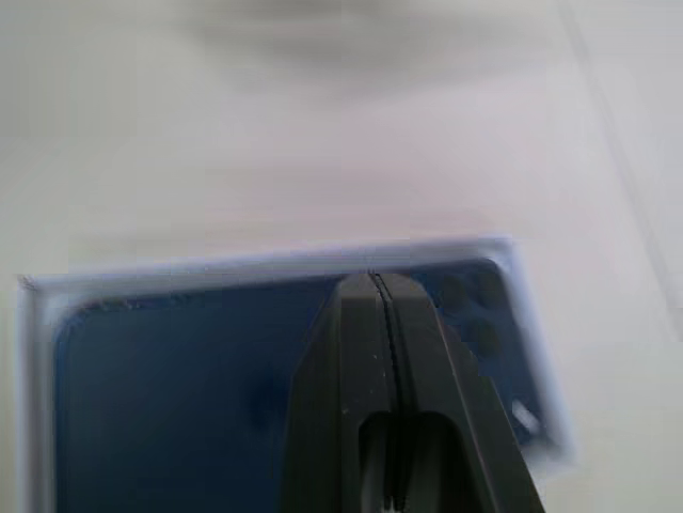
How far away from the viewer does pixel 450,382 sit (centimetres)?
That's 6.2 cm.

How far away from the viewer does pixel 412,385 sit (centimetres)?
That's 6.1 cm.

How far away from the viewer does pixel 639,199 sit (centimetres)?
That's 23.9 cm.

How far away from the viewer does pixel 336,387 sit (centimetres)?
That's 6.1 cm.

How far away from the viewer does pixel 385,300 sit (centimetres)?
That's 7.6 cm.

